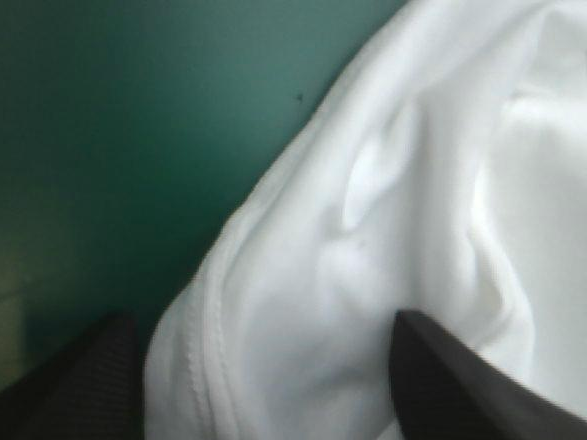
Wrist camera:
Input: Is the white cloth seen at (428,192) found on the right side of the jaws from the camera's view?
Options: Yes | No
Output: Yes
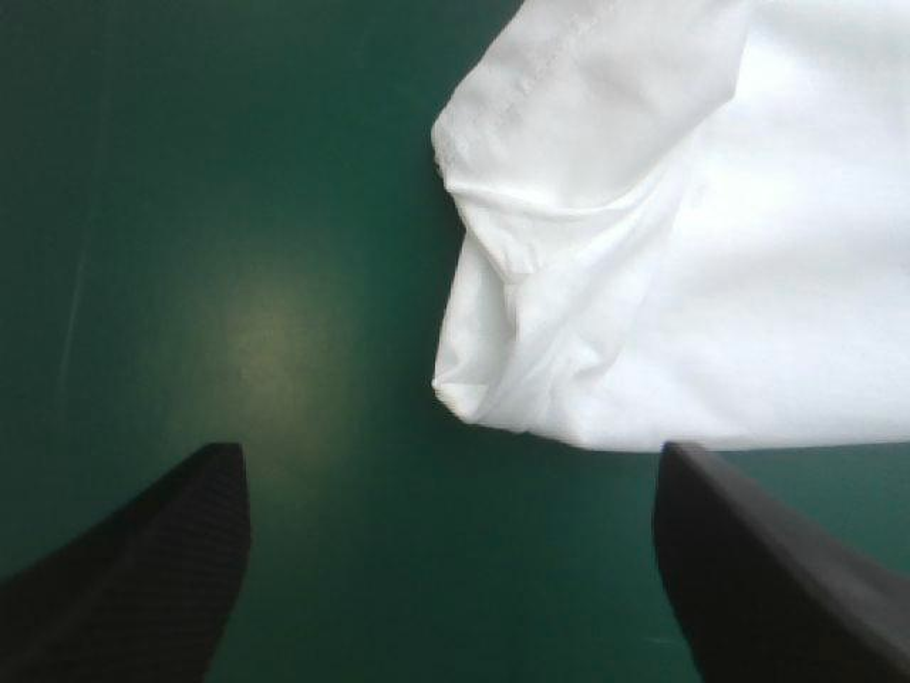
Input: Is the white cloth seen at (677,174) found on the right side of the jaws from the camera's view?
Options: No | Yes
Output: Yes
